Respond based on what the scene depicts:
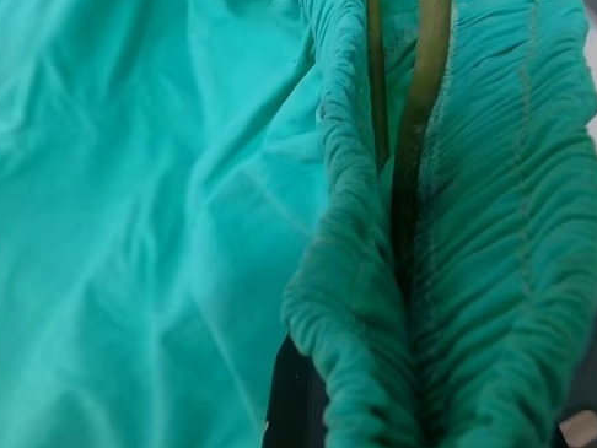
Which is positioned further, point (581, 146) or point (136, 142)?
point (136, 142)

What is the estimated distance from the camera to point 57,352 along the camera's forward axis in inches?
7.07

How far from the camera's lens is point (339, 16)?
3.93 inches

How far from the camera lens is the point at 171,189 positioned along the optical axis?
18.7 cm

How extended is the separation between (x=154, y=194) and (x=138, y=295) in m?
0.039

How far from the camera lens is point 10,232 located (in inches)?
8.14

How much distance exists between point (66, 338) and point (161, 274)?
0.043 metres

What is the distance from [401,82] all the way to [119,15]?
0.162m

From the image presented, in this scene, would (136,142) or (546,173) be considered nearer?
(546,173)

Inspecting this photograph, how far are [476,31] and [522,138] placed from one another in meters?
0.028

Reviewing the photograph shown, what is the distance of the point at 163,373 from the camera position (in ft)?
0.524

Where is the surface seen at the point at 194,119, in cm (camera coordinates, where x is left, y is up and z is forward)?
(4.0, 4.1, 19.0)

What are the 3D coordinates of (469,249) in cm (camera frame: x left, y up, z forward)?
(-2.6, -0.4, 7.3)

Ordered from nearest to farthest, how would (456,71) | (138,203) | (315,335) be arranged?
1. (315,335)
2. (456,71)
3. (138,203)

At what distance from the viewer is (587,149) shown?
7.0 centimetres

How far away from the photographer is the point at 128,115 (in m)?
0.206

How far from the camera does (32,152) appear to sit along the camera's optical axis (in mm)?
213
